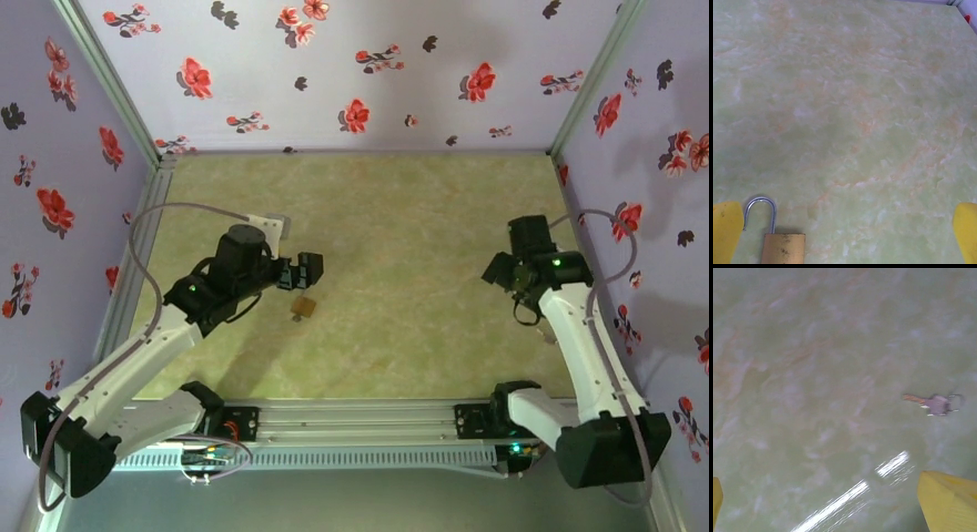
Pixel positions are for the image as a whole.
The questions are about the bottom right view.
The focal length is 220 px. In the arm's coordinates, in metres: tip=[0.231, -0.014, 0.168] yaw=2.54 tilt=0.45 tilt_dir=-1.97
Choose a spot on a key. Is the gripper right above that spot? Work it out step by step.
Key: pixel (933, 403)
Going straight down, the gripper lands at: (831, 432)
Offset right in the image ≈ 0.118 m
Offset up in the image ≈ 0.030 m
Image right, in the arm's axes = (cos(yaw), sin(yaw)) = (cos(2.54), sin(2.54)) = (-0.824, 0.566)
Image up, in the arm's axes = (-sin(yaw), cos(yaw)) = (-0.566, -0.824)
Move = offset right · image right + offset up · image up = 0.118 · (-0.824, 0.566) + 0.030 · (-0.566, -0.824) = (-0.114, 0.042) m
New position = tip + move = (0.231, -0.014) + (-0.114, 0.042) = (0.117, 0.028) m
Distance to move = √((-0.114)² + 0.042²) = 0.121 m
Lined up (within 0.02 m)? 0.121 ≥ 0.02, so no
